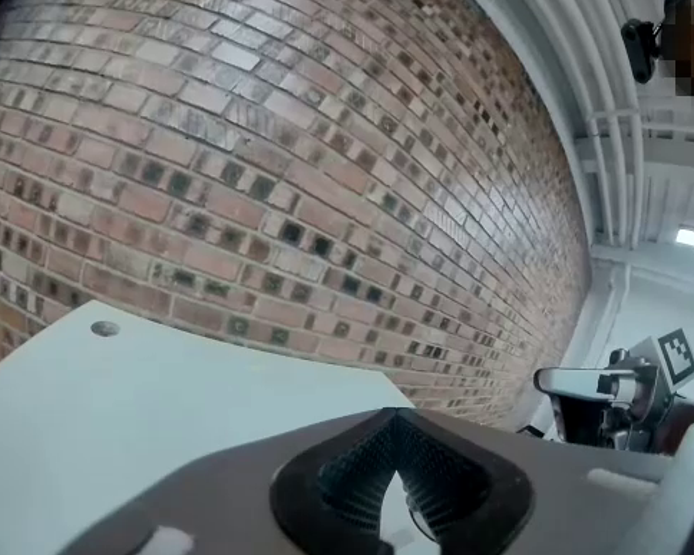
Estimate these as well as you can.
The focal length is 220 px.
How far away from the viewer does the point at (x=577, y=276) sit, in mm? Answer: 1425 millimetres.
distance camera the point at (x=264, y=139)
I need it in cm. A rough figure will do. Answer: 43 centimetres.
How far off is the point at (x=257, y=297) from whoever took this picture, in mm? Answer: 492 millimetres.
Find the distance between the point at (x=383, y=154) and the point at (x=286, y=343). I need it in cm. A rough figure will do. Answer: 55 centimetres.
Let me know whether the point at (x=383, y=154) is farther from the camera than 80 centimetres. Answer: Nope.
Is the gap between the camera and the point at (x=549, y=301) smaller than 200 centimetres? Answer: Yep.
